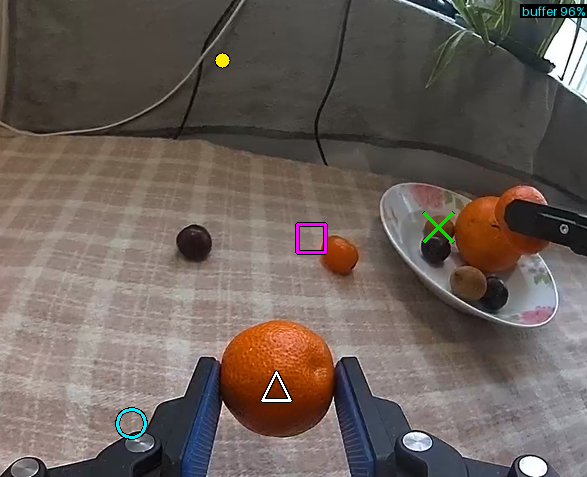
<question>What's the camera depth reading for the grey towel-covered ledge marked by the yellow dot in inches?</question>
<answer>14.1</answer>
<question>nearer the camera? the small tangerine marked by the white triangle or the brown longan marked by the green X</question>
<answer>small tangerine</answer>
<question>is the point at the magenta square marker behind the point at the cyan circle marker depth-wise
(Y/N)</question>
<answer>Y.</answer>
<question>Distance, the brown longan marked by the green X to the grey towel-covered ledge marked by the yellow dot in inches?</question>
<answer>10.2</answer>
